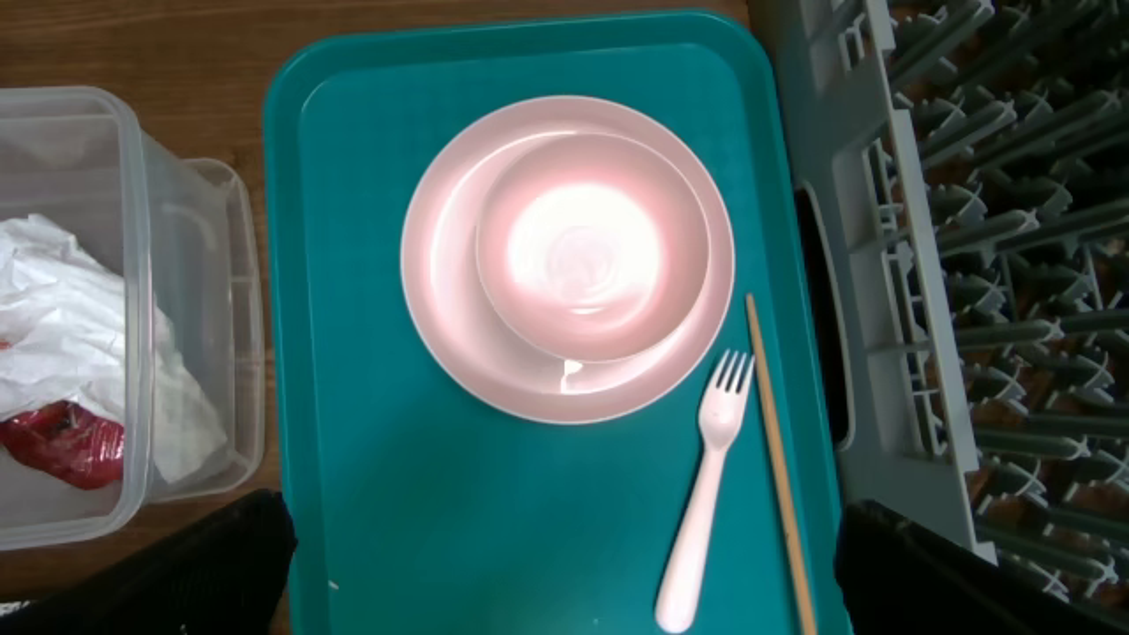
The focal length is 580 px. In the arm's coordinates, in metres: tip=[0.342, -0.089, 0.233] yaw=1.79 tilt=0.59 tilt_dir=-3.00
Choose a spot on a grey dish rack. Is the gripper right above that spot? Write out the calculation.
Grey dish rack: at (955, 99)
Going straight down, the gripper lands at: (540, 433)
Gap right in the image ≈ 0.239 m
Gap up in the image ≈ 0.195 m
Image right, in the arm's axes = (cos(yaw), sin(yaw)) = (cos(1.79), sin(1.79)) = (-0.217, 0.976)
Image up, in the arm's axes = (-sin(yaw), cos(yaw)) = (-0.976, -0.217)
Move = gap right × image right + gap up × image up = 0.239 × (-0.217, 0.976) + 0.195 × (-0.976, -0.217) = (-0.242, 0.191) m
Target = tip + move = (0.342, -0.089) + (-0.242, 0.191) = (0.100, 0.102) m
Length of the move = √((-0.242)² + 0.191²) = 0.308 m
Lined up (within 0.02 m)? 0.308 ≥ 0.02, so no
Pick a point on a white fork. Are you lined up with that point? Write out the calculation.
White fork: at (731, 381)
Going straight down, the gripper lands at: (540, 433)
Gap right in the image ≈ 0.108 m
Gap up in the image ≈ 0.030 m
Image right, in the arm's axes = (cos(yaw), sin(yaw)) = (cos(1.79), sin(1.79)) = (-0.217, 0.976)
Image up, in the arm's axes = (-sin(yaw), cos(yaw)) = (-0.976, -0.217)
Move = gap right × image right + gap up × image up = 0.108 × (-0.217, 0.976) + 0.030 × (-0.976, -0.217) = (-0.053, 0.099) m
Target = tip + move = (0.342, -0.089) + (-0.053, 0.099) = (0.289, 0.010) m
Length of the move = √((-0.053)² + 0.099²) = 0.112 m
Lined up (within 0.02 m)? 0.112 ≥ 0.02, so no
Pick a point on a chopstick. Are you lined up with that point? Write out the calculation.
Chopstick: at (801, 590)
Going straight down, the gripper lands at: (540, 433)
Gap right in the image ≈ 0.142 m
Gap up in the image ≈ -0.082 m
Image right, in the arm's axes = (cos(yaw), sin(yaw)) = (cos(1.79), sin(1.79)) = (-0.217, 0.976)
Image up, in the arm's axes = (-sin(yaw), cos(yaw)) = (-0.976, -0.217)
Move = gap right × image right + gap up × image up = 0.142 × (-0.217, 0.976) + (-0.082) × (-0.976, -0.217) = (0.049, 0.156) m
Target = tip + move = (0.342, -0.089) + (0.049, 0.156) = (0.391, 0.067) m
Length of the move = √(0.049² + 0.156²) = 0.164 m
Lined up (within 0.02 m)? 0.164 ≥ 0.02, so no
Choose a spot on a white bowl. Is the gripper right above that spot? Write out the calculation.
White bowl: at (593, 237)
Going straight down, the gripper lands at: (540, 433)
Gap right in the image ≈ 0.028 m
Gap up in the image ≈ 0.112 m
Image right, in the arm's axes = (cos(yaw), sin(yaw)) = (cos(1.79), sin(1.79)) = (-0.217, 0.976)
Image up, in the arm's axes = (-sin(yaw), cos(yaw)) = (-0.976, -0.217)
Move = gap right × image right + gap up × image up = 0.028 × (-0.217, 0.976) + 0.112 × (-0.976, -0.217) = (-0.115, 0.003) m
Target = tip + move = (0.342, -0.089) + (-0.115, 0.003) = (0.227, -0.086) m
Length of the move = √((-0.115)² + 0.003²) = 0.115 m
Lined up (within 0.02 m)? 0.115 ≥ 0.02, so no
